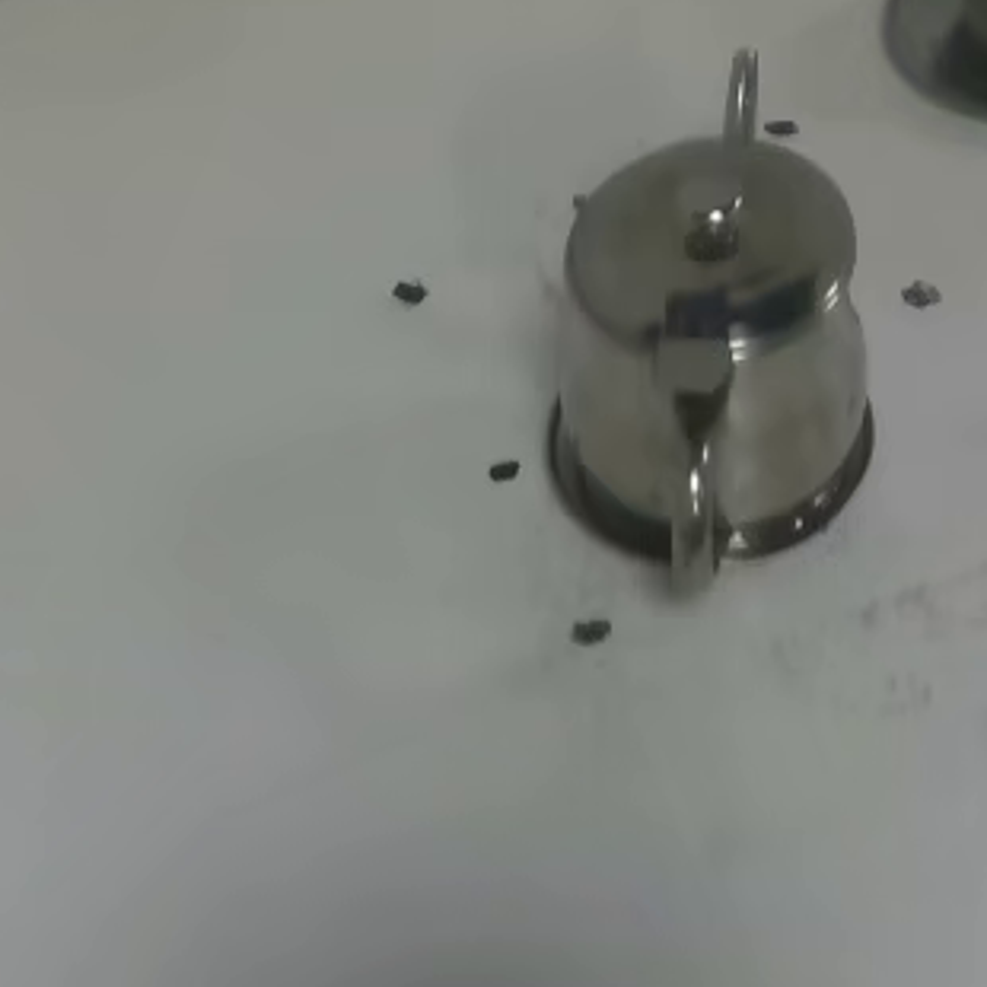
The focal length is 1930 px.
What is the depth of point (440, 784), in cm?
52.5
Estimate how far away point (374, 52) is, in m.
0.67
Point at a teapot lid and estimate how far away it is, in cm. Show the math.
Position in the image: (721, 237)
Opposite edges: (619, 337), (805, 159)
Size in pixels = √((805 - 619)² + (337 - 159)²) = 257 px
Physical size ≈ 6.7 cm
Depth = focal length × physical size / size in pixels = 1930 × 6.7 / 257 = 50.3 cm
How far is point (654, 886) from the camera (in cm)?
50.1
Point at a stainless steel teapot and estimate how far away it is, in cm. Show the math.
Position in the image: (711, 421)
Opposite edges: (561, 334), (850, 310)
Size in pixels = √((850 - 561)² + (334 - 310)²) = 290 px
Physical size ≈ 7.3 cm
Depth = focal length × physical size / size in pixels = 1930 × 7.3 / 290 = 48.6 cm
